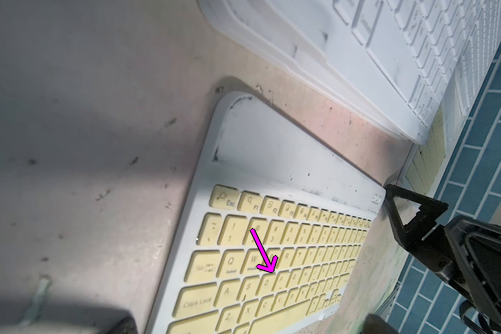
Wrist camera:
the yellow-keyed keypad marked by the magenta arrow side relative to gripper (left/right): right
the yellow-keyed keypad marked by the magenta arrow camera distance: 0.145 m
